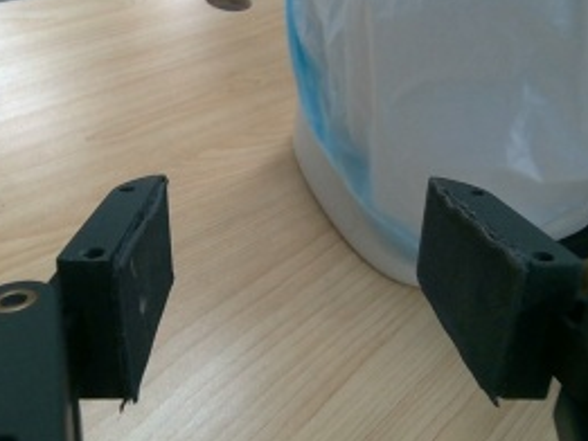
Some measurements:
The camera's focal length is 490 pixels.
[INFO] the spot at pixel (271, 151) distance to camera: 0.360 m.
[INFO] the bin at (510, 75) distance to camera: 0.176 m.
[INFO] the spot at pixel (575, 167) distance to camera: 0.183 m.
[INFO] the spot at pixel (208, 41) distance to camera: 0.445 m.
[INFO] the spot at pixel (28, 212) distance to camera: 0.282 m.
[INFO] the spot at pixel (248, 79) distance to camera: 0.416 m.
